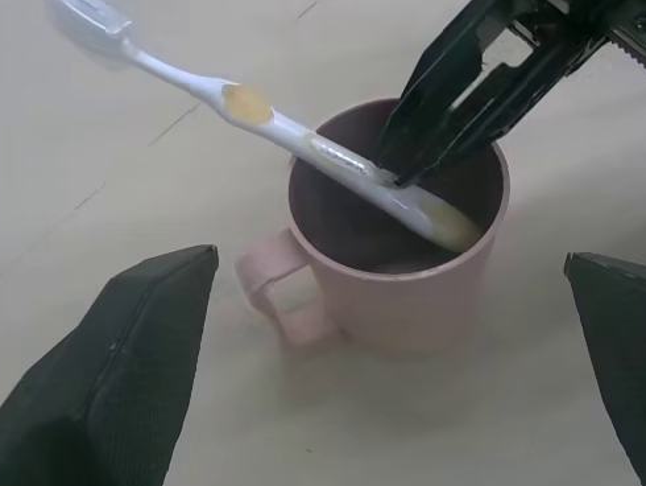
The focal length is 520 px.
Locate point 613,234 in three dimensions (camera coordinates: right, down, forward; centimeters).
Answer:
(15.4, -0.4, 26.5)

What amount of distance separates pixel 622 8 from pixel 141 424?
16.3 cm

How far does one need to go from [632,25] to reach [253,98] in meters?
0.131

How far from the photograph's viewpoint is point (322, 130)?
213 mm

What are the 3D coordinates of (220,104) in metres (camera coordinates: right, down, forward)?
(-0.039, -0.053, 0.202)

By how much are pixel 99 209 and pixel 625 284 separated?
0.322m

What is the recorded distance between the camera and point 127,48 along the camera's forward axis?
0.210 meters

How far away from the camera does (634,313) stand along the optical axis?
76 mm

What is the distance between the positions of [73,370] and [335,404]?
7.72 inches

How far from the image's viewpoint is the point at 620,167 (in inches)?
11.12

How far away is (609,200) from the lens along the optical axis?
10.80 inches

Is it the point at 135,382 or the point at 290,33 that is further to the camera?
the point at 290,33

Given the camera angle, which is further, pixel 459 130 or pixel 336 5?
pixel 336 5

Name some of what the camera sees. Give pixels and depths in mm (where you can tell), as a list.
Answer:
- mug (390, 271)
- toothbrush (252, 114): 200 mm

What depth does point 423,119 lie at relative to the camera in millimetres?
172

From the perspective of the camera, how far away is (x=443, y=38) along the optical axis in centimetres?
16.4

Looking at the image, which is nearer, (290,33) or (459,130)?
(459,130)

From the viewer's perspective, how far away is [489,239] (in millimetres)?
179
